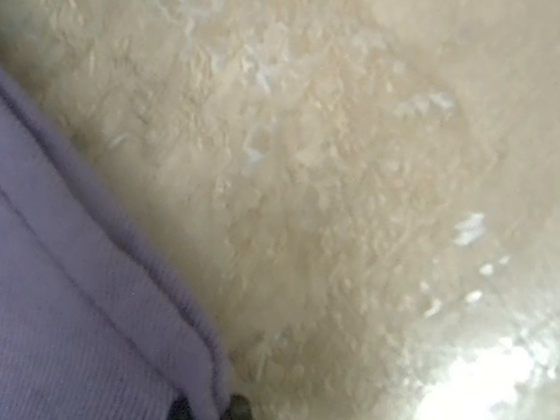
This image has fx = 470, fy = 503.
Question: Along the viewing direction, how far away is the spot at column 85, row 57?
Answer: Approximately 9.6 centimetres.

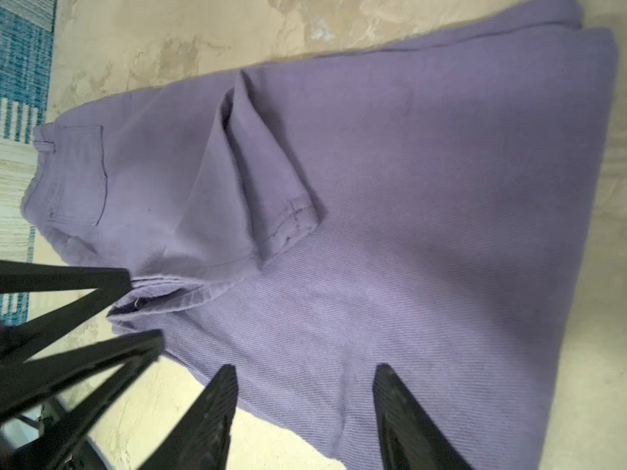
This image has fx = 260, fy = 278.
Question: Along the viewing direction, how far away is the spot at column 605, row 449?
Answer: Approximately 12.2 centimetres.

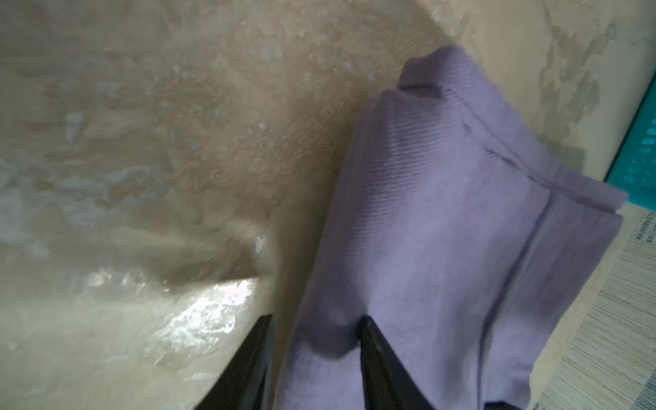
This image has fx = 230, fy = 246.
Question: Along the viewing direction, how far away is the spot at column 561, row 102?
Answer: Approximately 18.0 centimetres.

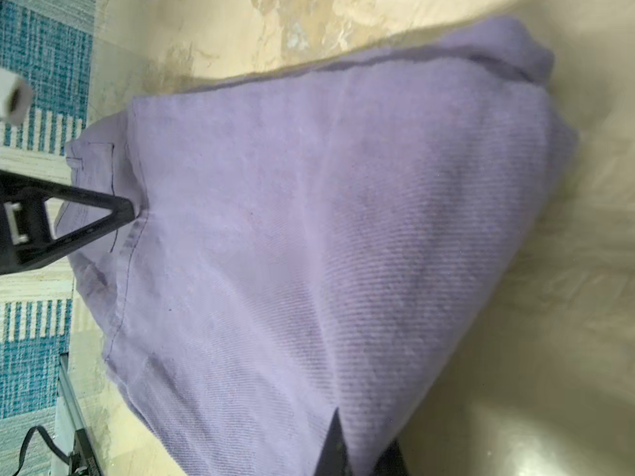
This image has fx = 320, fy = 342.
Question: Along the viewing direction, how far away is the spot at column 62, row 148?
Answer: Approximately 66.2 centimetres.

